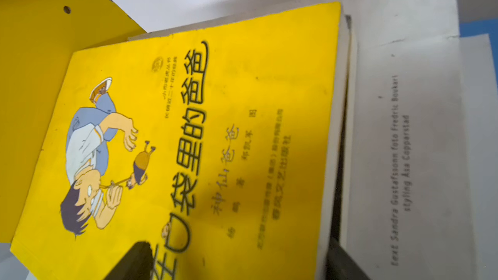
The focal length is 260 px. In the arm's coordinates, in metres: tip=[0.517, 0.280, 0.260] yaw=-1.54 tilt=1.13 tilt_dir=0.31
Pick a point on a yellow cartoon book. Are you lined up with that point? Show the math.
Yellow cartoon book: pixel (205, 127)
Going straight down, the gripper lands at: (232, 254)
Gap right in the image ≈ -0.005 m
Gap up in the image ≈ 0.043 m
Image right, in the arm's axes = (cos(yaw), sin(yaw)) = (cos(-1.54), sin(-1.54)) = (0.031, -1.000)
Image up, in the arm's axes = (-sin(yaw), cos(yaw)) = (1.000, 0.031)
Move = gap right × image right + gap up × image up = -0.005 × (0.031, -1.000) + 0.043 × (1.000, 0.031) = (0.043, 0.006) m
New position = tip + move = (0.517, 0.280) + (0.043, 0.006) = (0.560, 0.286) m
Length of the move = √(0.043² + 0.006²) = 0.043 m
Lined up (within 0.02 m)? 0.043 ≥ 0.02, so no
